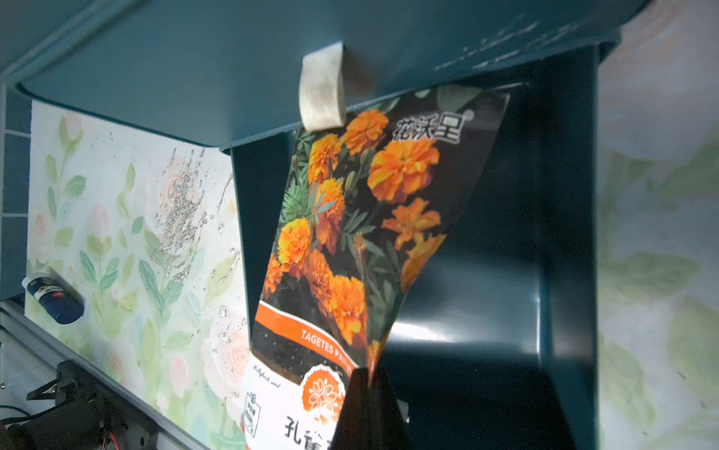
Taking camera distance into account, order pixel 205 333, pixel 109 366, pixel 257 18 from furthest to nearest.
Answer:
pixel 109 366, pixel 205 333, pixel 257 18

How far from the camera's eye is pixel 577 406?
12.1 cm

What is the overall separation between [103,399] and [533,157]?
1.724ft

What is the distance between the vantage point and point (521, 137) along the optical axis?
0.525 feet

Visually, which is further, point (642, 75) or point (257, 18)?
point (642, 75)

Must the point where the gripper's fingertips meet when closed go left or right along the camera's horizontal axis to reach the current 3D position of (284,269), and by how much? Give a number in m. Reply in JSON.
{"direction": "left", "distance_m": 0.041}

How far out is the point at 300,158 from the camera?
0.133 m

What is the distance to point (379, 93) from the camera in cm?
11.5

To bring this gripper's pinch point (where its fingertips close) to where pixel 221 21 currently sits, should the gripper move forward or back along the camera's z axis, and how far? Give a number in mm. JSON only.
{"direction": "back", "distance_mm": 30}

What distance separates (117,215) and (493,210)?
1.369ft

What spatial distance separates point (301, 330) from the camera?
0.116 metres

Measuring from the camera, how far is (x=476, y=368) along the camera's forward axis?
0.175m

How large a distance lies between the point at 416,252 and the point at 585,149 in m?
0.084

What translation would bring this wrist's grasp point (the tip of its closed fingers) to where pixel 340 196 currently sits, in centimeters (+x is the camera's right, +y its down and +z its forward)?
(-1.0, -6.5, 1.6)

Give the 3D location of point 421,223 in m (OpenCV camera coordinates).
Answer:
(0.020, -0.003, 0.087)

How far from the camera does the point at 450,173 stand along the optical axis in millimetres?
88

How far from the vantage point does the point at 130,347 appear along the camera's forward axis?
314 millimetres

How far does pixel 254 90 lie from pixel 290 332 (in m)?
0.099

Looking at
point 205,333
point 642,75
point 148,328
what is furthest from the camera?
point 148,328

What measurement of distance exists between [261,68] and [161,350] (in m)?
0.341

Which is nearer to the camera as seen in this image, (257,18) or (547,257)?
(257,18)

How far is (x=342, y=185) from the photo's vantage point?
111 mm

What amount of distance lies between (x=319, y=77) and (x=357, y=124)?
38mm

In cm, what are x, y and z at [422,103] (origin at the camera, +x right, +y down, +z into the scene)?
(2.4, -4.8, 10.1)

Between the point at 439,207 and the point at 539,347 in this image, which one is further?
the point at 539,347

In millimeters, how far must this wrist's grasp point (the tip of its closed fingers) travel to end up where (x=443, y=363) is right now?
111

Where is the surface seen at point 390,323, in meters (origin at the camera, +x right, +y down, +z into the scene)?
(0.010, 0.029, 0.086)
